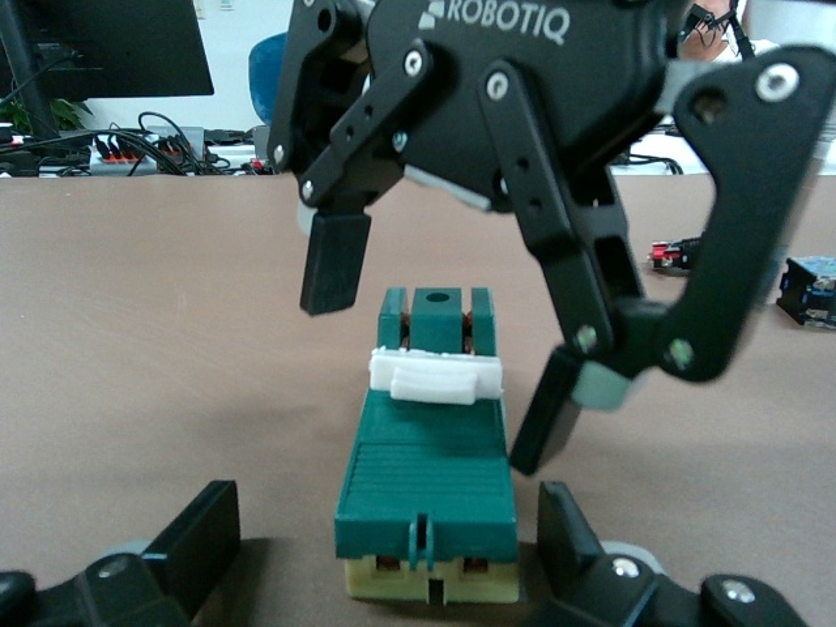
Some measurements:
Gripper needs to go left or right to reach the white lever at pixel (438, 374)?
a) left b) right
b
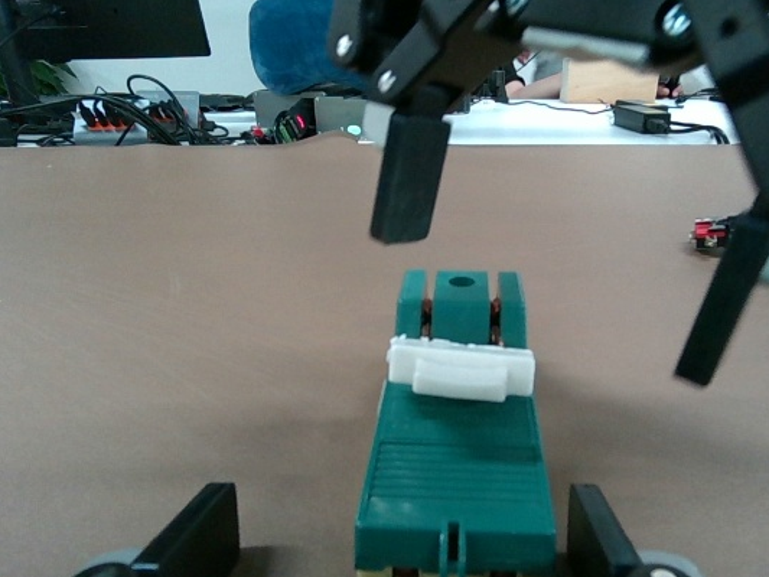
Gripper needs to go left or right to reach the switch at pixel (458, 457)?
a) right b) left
a
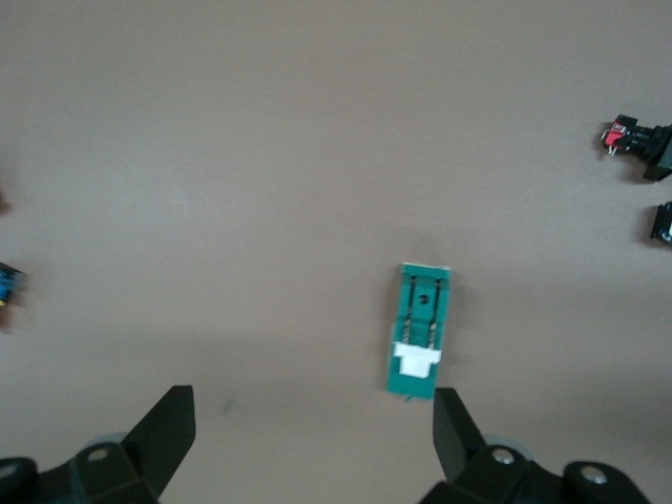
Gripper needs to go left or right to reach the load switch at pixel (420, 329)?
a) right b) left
a
